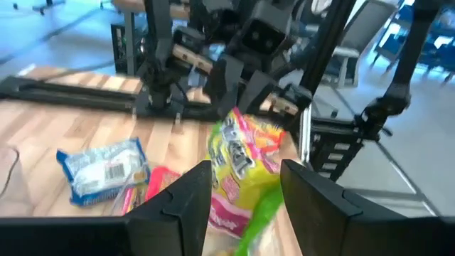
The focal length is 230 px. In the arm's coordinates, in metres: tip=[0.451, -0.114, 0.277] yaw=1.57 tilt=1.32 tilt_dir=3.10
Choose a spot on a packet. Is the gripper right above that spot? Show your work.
Packet: at (238, 160)
Where the gripper would land: (238, 207)
Gap right in the image: about -0.003 m
Gap up in the image: about 0.023 m
Image right, in the arm's axes = (cos(yaw), sin(yaw)) = (cos(1.57), sin(1.57)) = (0.001, 1.000)
Image up, in the arm's axes = (-sin(yaw), cos(yaw)) = (-1.000, 0.001)
Move = gap right * image right + gap up * image up = -0.003 * (0.001, 1.000) + 0.023 * (-1.000, 0.001) = (-0.023, -0.003) m
New position = tip + move = (0.451, -0.114) + (-0.023, -0.003) = (0.428, -0.117) m
Distance to move = sqrt((-0.023)^2 + (-0.003)^2) = 0.023 m
Lined up (within 0.02 m)? 0.023 >= 0.02, so no
